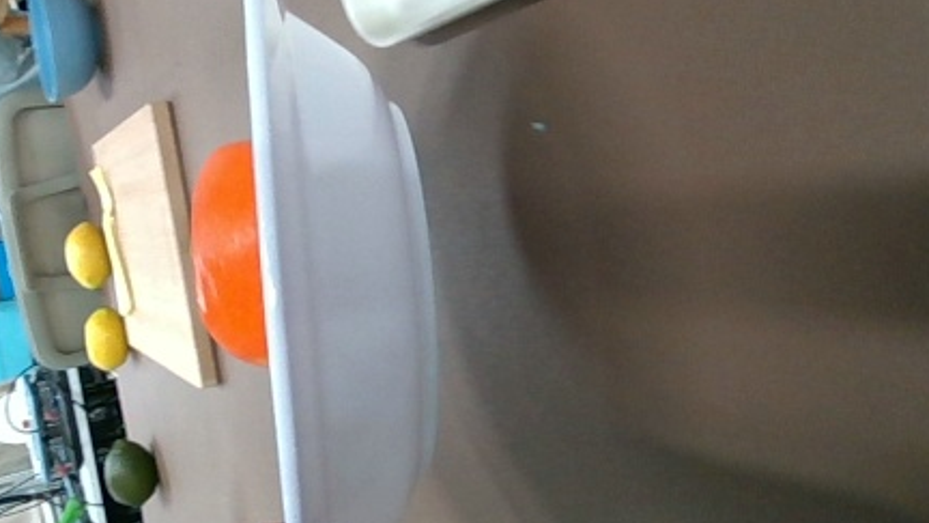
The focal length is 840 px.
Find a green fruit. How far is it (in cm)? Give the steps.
Location: (132, 472)
Opposite edges: (121, 501), (140, 446)
Size in pixels = √((140 - 121)² + (501 - 446)²) = 58 px
Physical size ≈ 7.2 cm
Depth = focal length × physical size / size in pixels = 840 × 7.2 / 58 = 104.3 cm
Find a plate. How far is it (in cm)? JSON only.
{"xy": [338, 186], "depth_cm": 18.6}
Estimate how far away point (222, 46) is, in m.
0.539
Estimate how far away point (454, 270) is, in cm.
33.0
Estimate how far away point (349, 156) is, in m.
0.191
